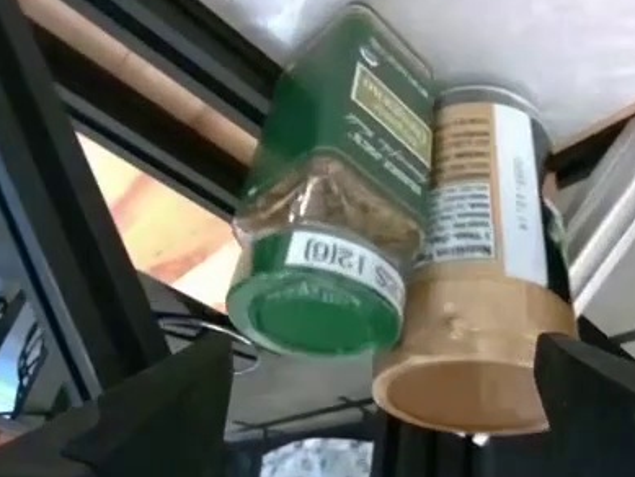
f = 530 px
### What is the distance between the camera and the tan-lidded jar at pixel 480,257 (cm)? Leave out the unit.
14.3

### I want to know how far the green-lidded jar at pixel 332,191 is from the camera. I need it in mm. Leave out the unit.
132

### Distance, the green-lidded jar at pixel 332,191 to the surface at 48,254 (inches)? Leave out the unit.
2.7

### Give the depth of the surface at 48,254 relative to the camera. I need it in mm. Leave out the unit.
123

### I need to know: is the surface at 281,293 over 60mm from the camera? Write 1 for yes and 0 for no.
1

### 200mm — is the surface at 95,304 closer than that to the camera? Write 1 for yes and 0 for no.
1

